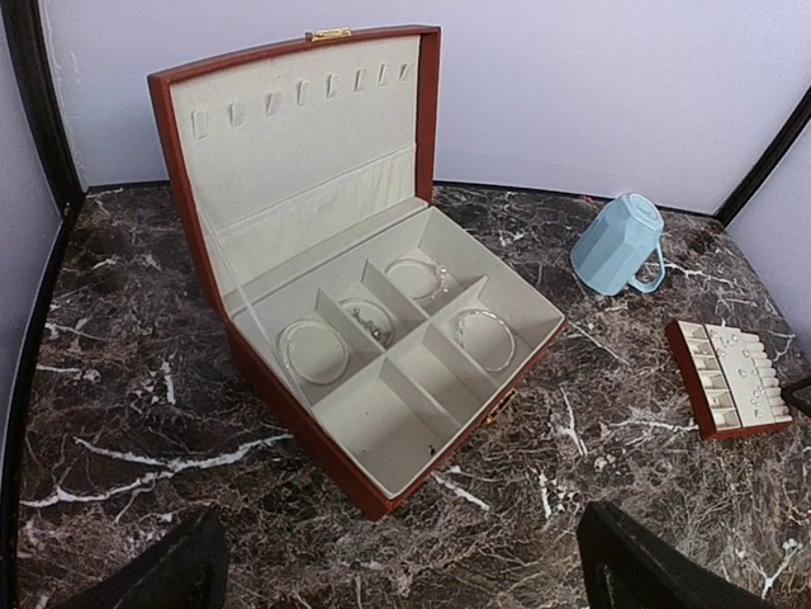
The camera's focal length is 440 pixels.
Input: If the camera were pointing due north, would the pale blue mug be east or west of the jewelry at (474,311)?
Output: east
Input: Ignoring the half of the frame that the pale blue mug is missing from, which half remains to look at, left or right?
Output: right
